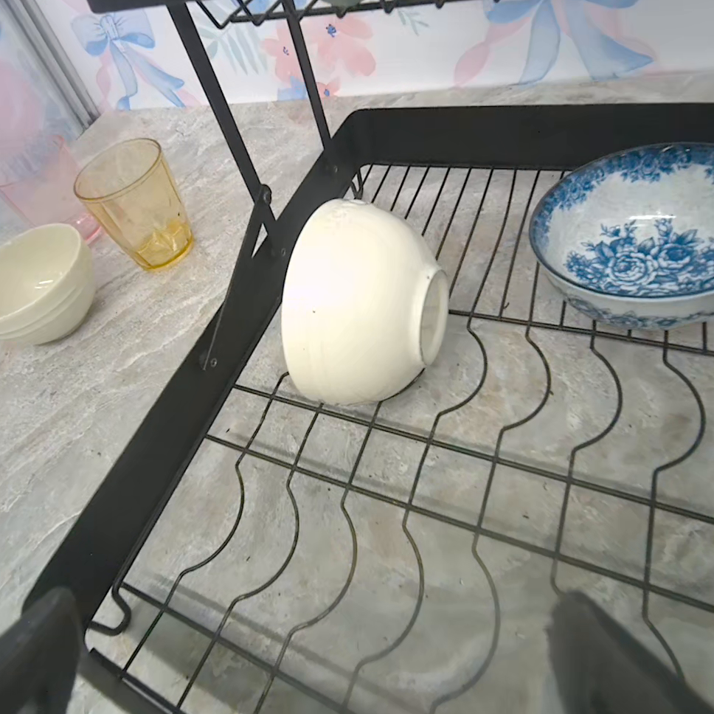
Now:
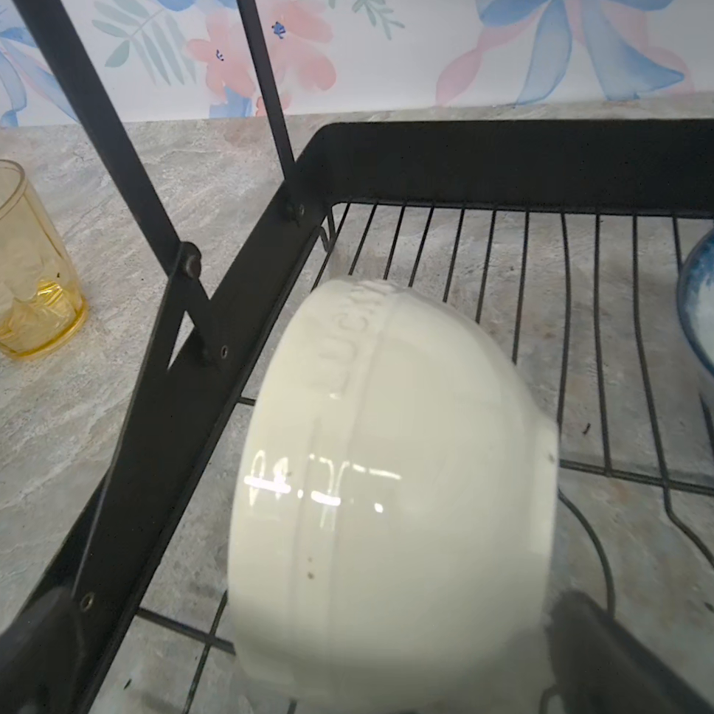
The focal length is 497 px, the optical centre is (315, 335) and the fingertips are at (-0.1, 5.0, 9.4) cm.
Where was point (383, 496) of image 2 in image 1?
[344, 306]
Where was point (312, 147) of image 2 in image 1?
[343, 127]
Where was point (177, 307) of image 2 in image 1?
[258, 220]
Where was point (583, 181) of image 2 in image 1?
[526, 147]
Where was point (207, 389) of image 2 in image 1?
[274, 273]
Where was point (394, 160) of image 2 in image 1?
[402, 135]
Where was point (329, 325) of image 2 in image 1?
[326, 216]
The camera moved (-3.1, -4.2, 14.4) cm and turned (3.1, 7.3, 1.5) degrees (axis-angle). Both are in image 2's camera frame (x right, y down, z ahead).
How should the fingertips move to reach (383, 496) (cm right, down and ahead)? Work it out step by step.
Match in image 1: (344, 306)
Lens distortion: small, but non-square pixels can throw off triangulation
Estimated depth ≈ 9.4 cm
Right of the camera ≈ 1.3 cm
Down from the camera ≈ 2.9 cm
From the fingertips = (right, down, depth) − fingertips = (1.3, 2.9, 9.4) − (-0.1, 5.0, 9.4) = (1.4, -2.1, 0.0) cm
Would the fingertips close on that exact spot? no
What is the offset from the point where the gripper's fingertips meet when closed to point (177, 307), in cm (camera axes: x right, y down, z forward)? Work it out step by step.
Match in image 1: (258, 220)
Lens distortion: small, but non-square pixels can throw off triangulation
Estimated depth ≈ 16.9 cm
Right of the camera = (x − centre x) × depth / focal length = (177 − 315) × 16.9 / 497 = -4.7 cm
Down from the camera = (y − centre y) × depth / focal length = (307 − 335) × 16.9 / 497 = -1.0 cm
From the fingertips = (right, down, depth) − fingertips = (-4.7, -1.0, 16.9) − (-0.1, 5.0, 9.4) = (-4.6, -6.0, 7.5) cm
Would the fingertips close on that exact spot? no
